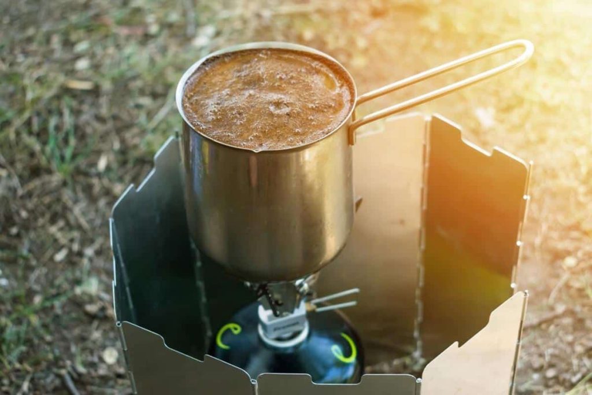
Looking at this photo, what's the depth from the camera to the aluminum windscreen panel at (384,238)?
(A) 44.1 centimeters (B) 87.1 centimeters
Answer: (B) 87.1 centimeters
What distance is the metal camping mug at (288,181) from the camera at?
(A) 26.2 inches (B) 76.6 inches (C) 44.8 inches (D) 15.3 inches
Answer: (A) 26.2 inches
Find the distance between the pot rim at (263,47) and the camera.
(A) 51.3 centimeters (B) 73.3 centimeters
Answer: (B) 73.3 centimeters
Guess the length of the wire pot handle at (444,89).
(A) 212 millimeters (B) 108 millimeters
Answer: (B) 108 millimeters
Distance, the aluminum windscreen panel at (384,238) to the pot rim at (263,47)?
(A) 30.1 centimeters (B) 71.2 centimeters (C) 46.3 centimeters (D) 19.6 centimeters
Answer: (D) 19.6 centimeters
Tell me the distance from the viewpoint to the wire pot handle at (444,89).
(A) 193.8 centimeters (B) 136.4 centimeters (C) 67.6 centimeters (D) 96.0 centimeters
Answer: (C) 67.6 centimeters
